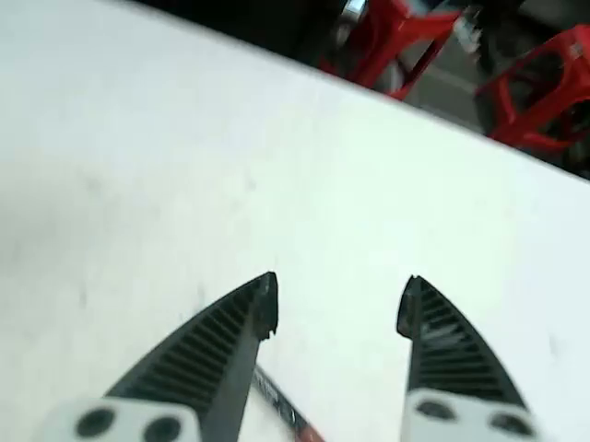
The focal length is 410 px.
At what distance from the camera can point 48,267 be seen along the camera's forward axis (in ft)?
0.85

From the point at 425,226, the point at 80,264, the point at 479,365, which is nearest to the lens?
the point at 479,365

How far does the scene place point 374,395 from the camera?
0.31m

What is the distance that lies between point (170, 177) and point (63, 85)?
0.11 m

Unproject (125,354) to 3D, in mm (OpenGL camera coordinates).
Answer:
(-110, -83, -257)

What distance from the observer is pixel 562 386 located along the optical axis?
38.3 centimetres

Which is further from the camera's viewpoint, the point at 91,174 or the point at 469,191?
the point at 469,191

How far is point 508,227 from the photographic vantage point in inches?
17.12

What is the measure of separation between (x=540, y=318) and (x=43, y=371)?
0.41 m

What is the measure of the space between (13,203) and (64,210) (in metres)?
0.03

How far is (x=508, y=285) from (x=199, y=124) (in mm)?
323

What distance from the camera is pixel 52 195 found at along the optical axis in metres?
0.28

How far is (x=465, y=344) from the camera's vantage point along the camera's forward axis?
0.10m

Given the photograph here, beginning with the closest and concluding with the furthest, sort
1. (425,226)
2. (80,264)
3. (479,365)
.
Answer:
1. (479,365)
2. (80,264)
3. (425,226)

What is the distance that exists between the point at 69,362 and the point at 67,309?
3.1cm

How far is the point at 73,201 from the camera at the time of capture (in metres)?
0.28

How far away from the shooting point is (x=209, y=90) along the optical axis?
370mm

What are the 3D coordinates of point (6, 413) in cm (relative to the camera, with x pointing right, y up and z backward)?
(-16.1, -10.5, -22.4)

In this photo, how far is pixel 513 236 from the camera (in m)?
0.43

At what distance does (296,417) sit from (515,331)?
0.747 feet

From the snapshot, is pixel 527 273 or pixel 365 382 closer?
pixel 365 382

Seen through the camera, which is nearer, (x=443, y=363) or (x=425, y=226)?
(x=443, y=363)

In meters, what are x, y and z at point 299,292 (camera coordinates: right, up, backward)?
(-0.003, -0.054, -0.317)
